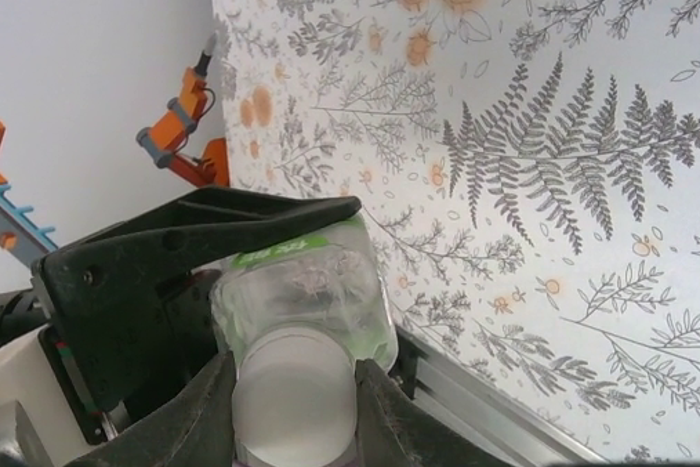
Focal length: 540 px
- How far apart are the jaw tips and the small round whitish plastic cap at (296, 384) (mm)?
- Approx. 17 mm.
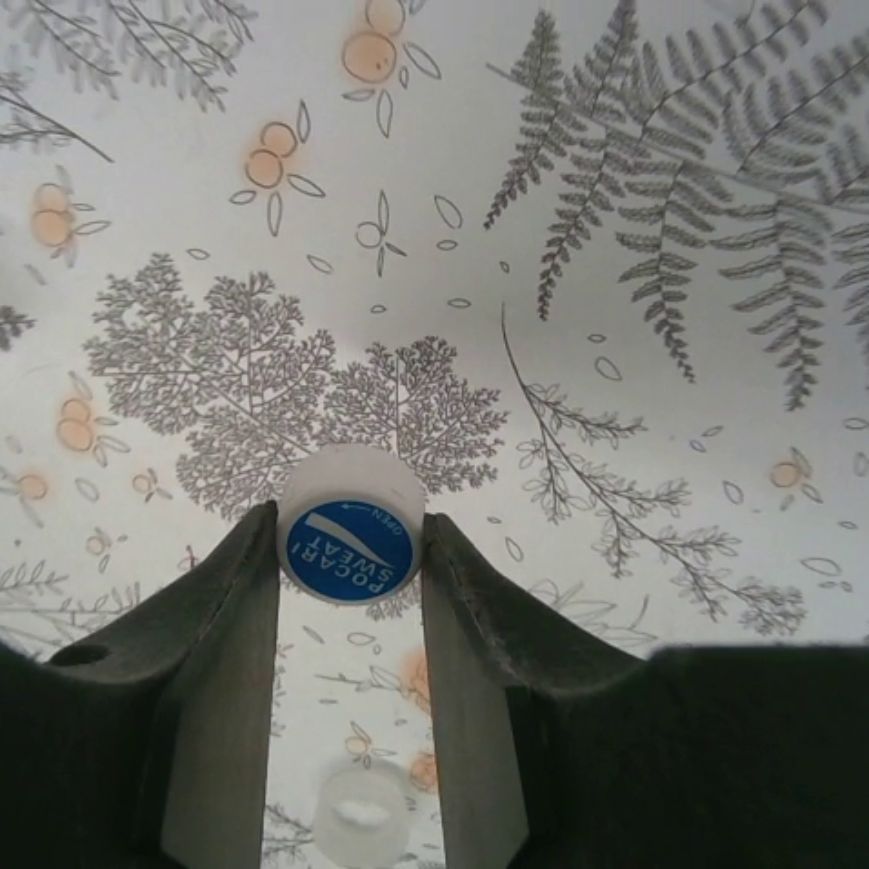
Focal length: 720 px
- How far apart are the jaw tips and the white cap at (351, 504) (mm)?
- Approx. 20 mm.
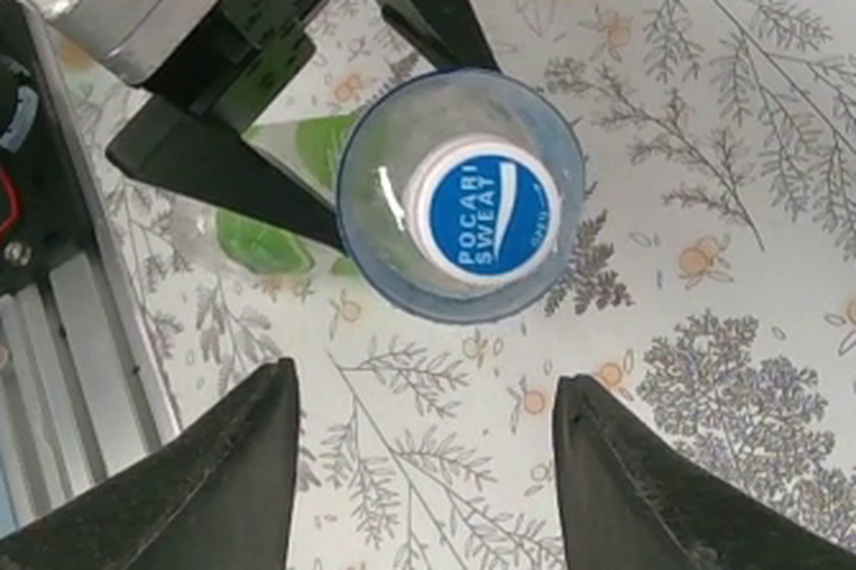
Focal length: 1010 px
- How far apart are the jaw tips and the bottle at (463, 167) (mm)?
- Approx. 63 mm.
